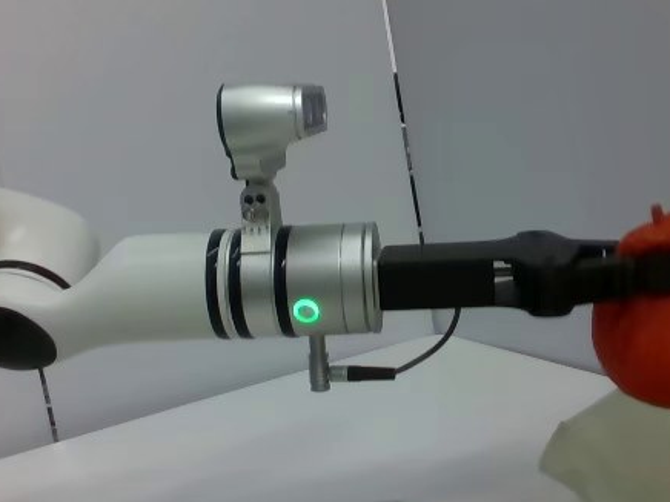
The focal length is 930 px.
> From the camera's viewpoint, is point (246, 283) closer in than point (5, 478)?
yes
> What's the camera depth reading for the pale grey panelled wall at (140, 62)? Say it as you would aloud.
eighty-eight centimetres
> Of point (82, 263) and point (100, 376), which is a longer way from the camera?
point (100, 376)
